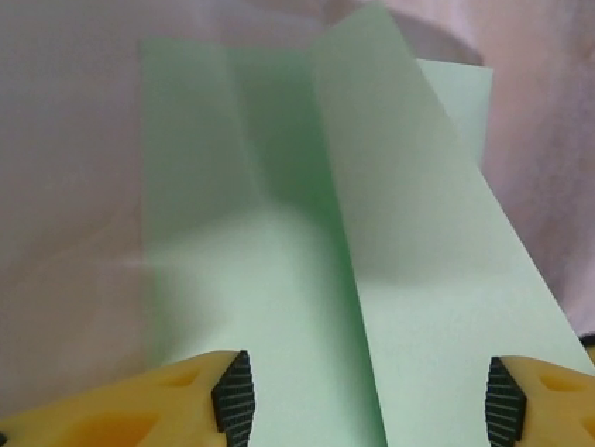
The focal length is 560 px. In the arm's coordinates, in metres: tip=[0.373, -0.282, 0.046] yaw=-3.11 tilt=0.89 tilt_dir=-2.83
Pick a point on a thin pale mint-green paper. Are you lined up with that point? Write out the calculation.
Thin pale mint-green paper: pixel (454, 294)
Going straight down, the gripper lands at: (259, 325)
Error right in the picture ~ 0.026 m
Error up in the picture ~ 0.006 m
Picture right, in the arm's axes = (cos(yaw), sin(yaw)) = (cos(-3.11), sin(-3.11)) = (-1.000, -0.032)
Picture up, in the arm's axes = (-sin(yaw), cos(yaw)) = (0.032, -1.000)
Move = error right * picture right + error up * picture up = 0.026 * (-1.000, -0.032) + 0.006 * (0.032, -1.000) = (-0.026, -0.007) m
Target = tip + move = (0.373, -0.282) + (-0.026, -0.007) = (0.347, -0.289) m
Distance to move = sqrt((-0.026)**2 + (-0.007)**2) = 0.027 m
Lined up (within 0.02 m)? 0.027 >= 0.02, so no
